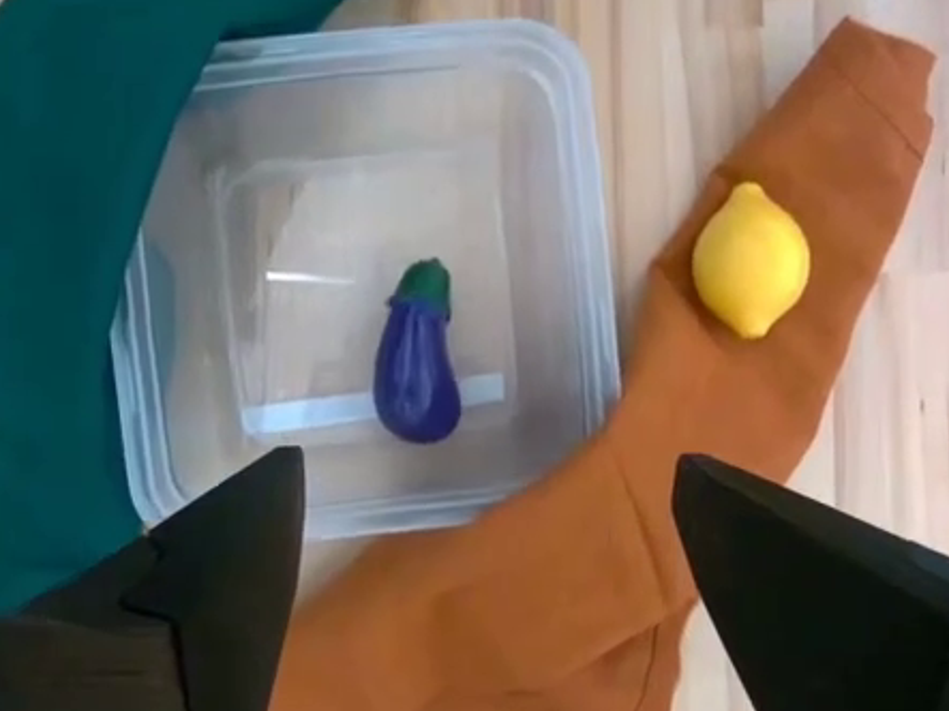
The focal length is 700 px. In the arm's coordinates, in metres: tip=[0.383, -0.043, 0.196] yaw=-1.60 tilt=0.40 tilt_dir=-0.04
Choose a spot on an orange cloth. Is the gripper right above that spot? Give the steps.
Orange cloth: pixel (596, 572)
Where the gripper would land: (443, 430)
Error right in the picture ≈ 0.053 m
Error up in the picture ≈ -0.049 m
Picture right, in the arm's axes = (cos(yaw), sin(yaw)) = (cos(-1.60), sin(-1.60)) = (-0.029, -1.000)
Picture up, in the arm's axes = (-sin(yaw), cos(yaw)) = (1.000, -0.029)
Move = error right × picture right + error up × picture up = 0.053 × (-0.029, -1.000) + (-0.049) × (1.000, -0.029) = (-0.051, -0.052) m
New position = tip + move = (0.383, -0.043) + (-0.051, -0.052) = (0.332, -0.095) m
Length of the move = √((-0.051)² + (-0.052)²) = 0.073 m
Lined up (within 0.02 m)? 0.073 ≥ 0.02, so no
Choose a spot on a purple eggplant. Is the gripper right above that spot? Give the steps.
Purple eggplant: pixel (420, 369)
Where the gripper would land: (443, 430)
Error right in the picture ≈ -0.009 m
Error up in the picture ≈ 0.024 m
Picture right, in the arm's axes = (cos(yaw), sin(yaw)) = (cos(-1.60), sin(-1.60)) = (-0.029, -1.000)
Picture up, in the arm's axes = (-sin(yaw), cos(yaw)) = (1.000, -0.029)
Move = error right × picture right + error up × picture up = -0.009 × (-0.029, -1.000) + 0.024 × (1.000, -0.029) = (0.024, 0.008) m
New position = tip + move = (0.383, -0.043) + (0.024, 0.008) = (0.407, -0.035) m
Length of the move = √(0.024² + 0.008²) = 0.025 m
Lined up (within 0.02 m)? 0.025 ≥ 0.02, so no
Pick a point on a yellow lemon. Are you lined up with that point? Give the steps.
Yellow lemon: pixel (750, 262)
Where the gripper would land: (443, 430)
Error right in the picture ≈ 0.121 m
Error up in the picture ≈ 0.067 m
Picture right, in the arm's axes = (cos(yaw), sin(yaw)) = (cos(-1.60), sin(-1.60)) = (-0.029, -1.000)
Picture up, in the arm's axes = (-sin(yaw), cos(yaw)) = (1.000, -0.029)
Move = error right × picture right + error up × picture up = 0.121 × (-0.029, -1.000) + 0.067 × (1.000, -0.029) = (0.063, -0.123) m
New position = tip + move = (0.383, -0.043) + (0.063, -0.123) = (0.446, -0.166) m
Length of the move = √(0.063² + (-0.123)²) = 0.138 m
Lined up (within 0.02 m)? 0.138 ≥ 0.02, so no
